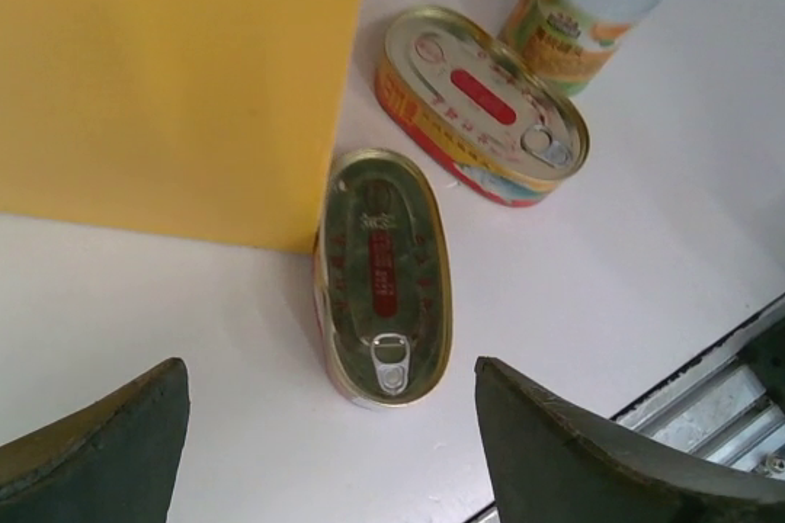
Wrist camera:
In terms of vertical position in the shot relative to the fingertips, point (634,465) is further down.
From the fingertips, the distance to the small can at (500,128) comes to 254 millimeters.
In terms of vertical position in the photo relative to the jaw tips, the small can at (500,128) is further up.
